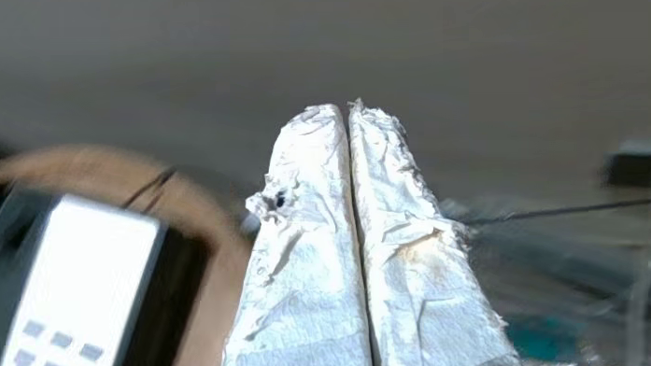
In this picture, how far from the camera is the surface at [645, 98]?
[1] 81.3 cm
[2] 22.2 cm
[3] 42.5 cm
[3]
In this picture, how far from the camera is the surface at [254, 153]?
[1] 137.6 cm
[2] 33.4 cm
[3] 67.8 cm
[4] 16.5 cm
[3]
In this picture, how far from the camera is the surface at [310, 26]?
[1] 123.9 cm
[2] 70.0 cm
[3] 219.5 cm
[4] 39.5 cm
[4]
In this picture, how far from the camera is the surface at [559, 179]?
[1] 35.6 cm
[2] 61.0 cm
[2]
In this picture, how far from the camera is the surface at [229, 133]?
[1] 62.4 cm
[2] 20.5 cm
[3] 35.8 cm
[1]
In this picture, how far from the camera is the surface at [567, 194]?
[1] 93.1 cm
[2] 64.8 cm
[2]
